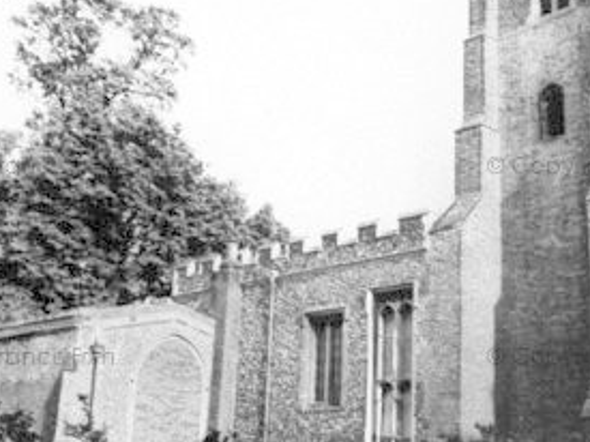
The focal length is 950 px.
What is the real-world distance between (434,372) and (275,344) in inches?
206

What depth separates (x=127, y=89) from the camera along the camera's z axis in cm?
3273

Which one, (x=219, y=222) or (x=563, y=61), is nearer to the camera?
(x=563, y=61)

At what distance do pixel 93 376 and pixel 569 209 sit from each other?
1154cm

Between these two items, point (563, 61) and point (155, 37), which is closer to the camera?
point (563, 61)

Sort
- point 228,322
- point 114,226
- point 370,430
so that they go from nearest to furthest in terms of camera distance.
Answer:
point 370,430 → point 228,322 → point 114,226

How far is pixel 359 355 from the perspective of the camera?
74.9ft

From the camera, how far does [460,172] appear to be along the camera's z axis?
23.4 metres

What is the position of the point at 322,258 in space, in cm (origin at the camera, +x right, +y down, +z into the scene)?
(72, 95, 2453)

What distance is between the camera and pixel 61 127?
3050 cm

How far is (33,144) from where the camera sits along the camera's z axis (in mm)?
31138

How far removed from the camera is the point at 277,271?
25.5 metres

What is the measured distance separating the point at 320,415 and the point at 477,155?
7.31 meters

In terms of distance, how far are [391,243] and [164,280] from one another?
35.3 feet

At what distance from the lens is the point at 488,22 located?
24397 mm

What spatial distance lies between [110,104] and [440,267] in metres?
15.3

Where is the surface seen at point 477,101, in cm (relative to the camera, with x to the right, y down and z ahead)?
(461, -301, 2382)

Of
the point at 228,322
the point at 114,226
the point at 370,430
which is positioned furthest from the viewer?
the point at 114,226

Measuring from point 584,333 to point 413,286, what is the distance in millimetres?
3970

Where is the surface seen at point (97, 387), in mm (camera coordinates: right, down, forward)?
(-4454, 3747, 22106)

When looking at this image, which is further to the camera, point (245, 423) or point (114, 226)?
point (114, 226)

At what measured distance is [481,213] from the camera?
2251 cm

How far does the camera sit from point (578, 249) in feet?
69.9
